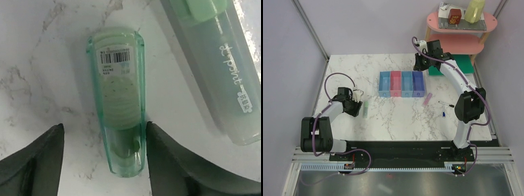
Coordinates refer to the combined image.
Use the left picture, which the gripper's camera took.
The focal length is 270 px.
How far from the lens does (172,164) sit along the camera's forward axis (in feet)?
0.313

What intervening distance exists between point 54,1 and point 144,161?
0.340 ft

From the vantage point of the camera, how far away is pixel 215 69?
126 mm

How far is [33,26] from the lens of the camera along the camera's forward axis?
0.125m

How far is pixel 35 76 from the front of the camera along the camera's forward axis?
5.34 inches

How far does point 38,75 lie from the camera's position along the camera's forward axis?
13.6 cm

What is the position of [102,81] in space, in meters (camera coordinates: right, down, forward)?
(-0.013, -0.008, 0.126)

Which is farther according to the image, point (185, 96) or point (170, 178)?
point (185, 96)

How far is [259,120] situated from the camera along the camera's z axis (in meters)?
0.138

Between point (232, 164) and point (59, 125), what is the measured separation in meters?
0.107

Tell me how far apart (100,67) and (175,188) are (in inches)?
2.47

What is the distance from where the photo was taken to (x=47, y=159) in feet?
0.371

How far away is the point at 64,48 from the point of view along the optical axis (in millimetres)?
130

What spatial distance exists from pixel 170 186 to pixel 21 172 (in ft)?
0.176

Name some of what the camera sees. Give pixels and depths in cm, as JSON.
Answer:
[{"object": "short pale green stick", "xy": [116, 104], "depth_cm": 12.9}, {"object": "longer pale green stick", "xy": [211, 35], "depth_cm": 11.8}]

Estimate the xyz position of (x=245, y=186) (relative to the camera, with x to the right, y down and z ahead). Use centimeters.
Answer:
(2.8, 2.2, 6.6)

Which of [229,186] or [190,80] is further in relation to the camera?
[190,80]

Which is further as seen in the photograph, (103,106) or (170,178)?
(103,106)
